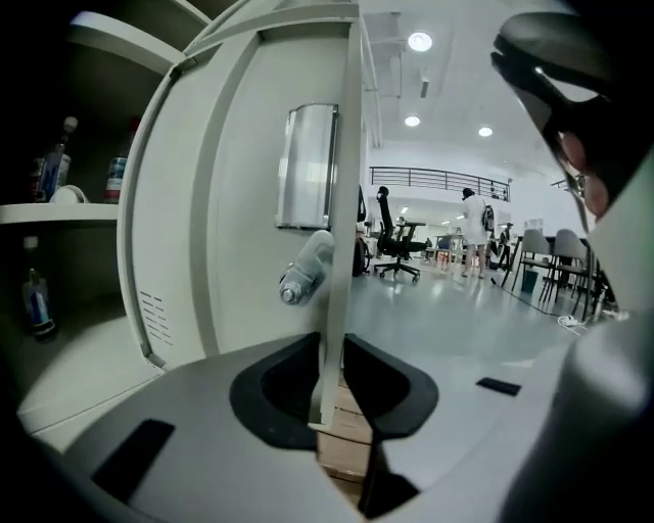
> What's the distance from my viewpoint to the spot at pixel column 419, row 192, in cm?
475.4 centimeters
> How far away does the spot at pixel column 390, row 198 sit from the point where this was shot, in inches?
207.1 inches
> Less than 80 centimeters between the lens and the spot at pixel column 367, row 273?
No
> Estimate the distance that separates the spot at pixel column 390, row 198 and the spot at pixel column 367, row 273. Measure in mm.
4409 millimeters
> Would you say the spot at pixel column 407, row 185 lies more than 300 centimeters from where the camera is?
Yes
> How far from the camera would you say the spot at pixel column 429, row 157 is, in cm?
424.1 centimeters
